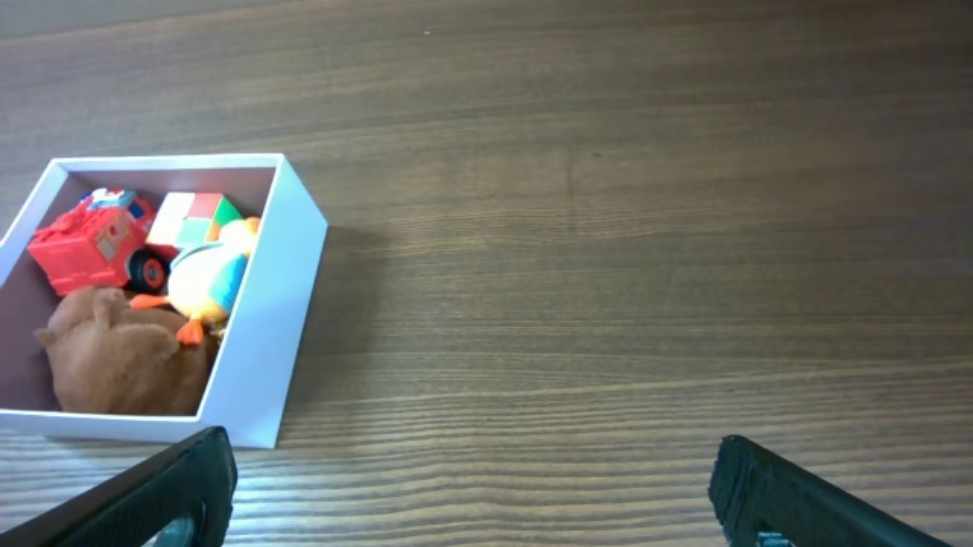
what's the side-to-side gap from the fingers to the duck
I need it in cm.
left 19.2cm

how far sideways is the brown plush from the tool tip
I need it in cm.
left 22.0cm

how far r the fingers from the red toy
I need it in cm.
approx. 36.9cm

